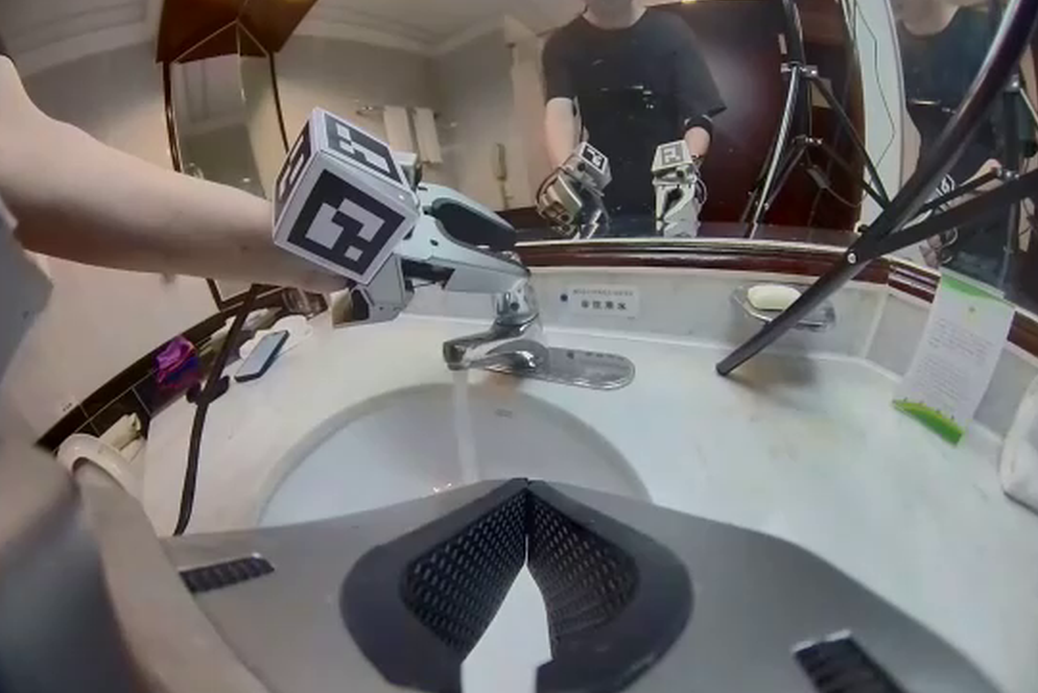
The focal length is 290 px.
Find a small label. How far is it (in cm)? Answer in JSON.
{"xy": [593, 300], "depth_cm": 39.5}
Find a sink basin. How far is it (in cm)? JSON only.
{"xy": [394, 450], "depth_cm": 30.9}
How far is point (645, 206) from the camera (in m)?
0.890
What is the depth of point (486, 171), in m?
1.827
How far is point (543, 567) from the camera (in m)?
0.092
